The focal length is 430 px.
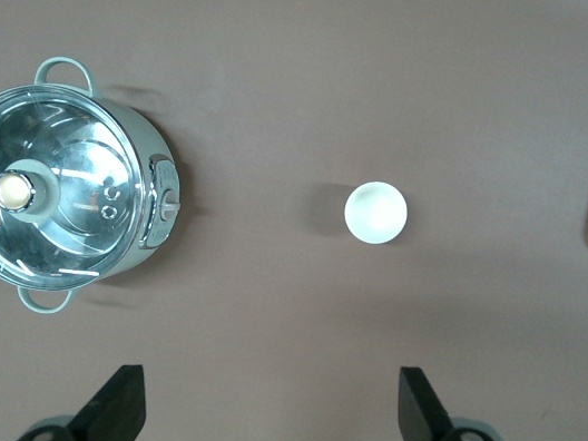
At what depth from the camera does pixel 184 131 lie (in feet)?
2.05

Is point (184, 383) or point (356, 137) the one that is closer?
point (356, 137)

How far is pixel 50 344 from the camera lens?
66.8 cm

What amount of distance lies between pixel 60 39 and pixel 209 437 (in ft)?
2.08

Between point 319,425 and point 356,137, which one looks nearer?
point 356,137

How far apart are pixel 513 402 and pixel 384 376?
19.6 centimetres

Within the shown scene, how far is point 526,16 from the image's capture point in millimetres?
584

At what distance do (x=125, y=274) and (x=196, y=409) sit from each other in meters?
0.23

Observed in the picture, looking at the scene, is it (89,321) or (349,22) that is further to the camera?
(89,321)

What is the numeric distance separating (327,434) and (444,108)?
513 mm

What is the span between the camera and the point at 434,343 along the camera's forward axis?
2.069ft

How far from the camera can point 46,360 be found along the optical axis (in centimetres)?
67.0

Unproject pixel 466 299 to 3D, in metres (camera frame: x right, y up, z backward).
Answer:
(0.251, -0.115, -0.622)

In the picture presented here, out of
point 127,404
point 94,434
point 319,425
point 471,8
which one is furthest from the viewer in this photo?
point 319,425

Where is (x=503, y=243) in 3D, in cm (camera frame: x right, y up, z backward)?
(30.1, -3.3, -61.2)

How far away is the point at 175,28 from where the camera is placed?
0.61 meters

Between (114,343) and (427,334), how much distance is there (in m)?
0.47

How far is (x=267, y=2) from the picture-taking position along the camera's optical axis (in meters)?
0.60

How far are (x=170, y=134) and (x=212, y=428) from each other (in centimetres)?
45.2

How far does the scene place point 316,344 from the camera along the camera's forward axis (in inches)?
25.26

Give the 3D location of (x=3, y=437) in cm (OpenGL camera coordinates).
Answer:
(-46.5, -34.8, -68.7)

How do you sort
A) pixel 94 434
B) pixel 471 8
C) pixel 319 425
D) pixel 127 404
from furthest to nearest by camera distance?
pixel 319 425, pixel 471 8, pixel 127 404, pixel 94 434

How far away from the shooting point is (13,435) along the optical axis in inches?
26.98
